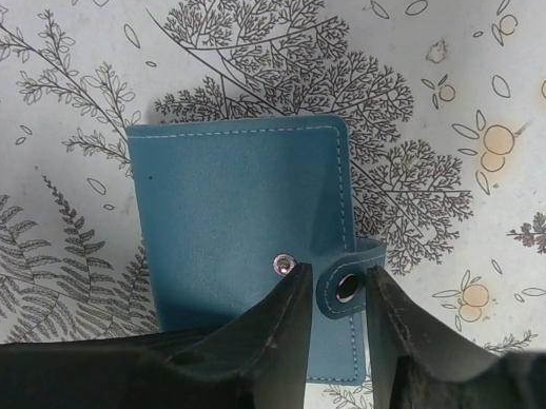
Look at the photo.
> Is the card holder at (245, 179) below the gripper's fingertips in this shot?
no
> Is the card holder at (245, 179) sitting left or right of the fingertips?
left
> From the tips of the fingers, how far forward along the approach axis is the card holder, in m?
around 0.024 meters
